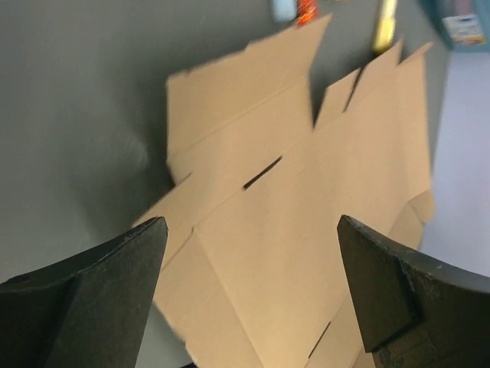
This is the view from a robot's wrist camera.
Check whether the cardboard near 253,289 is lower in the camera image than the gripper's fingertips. yes
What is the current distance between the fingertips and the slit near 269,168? about 0.148 m
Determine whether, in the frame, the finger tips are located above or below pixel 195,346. above
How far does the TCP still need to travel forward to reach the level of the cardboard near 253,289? about 0.030 m
